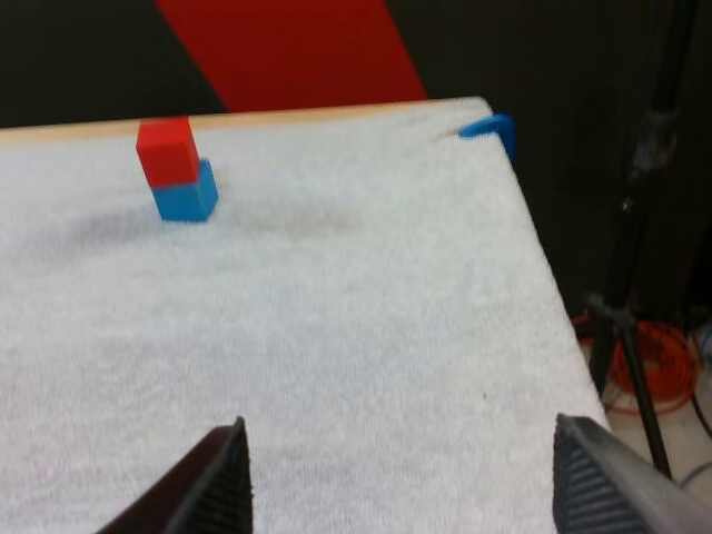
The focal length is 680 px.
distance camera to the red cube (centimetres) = 54.0
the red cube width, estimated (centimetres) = 4.4
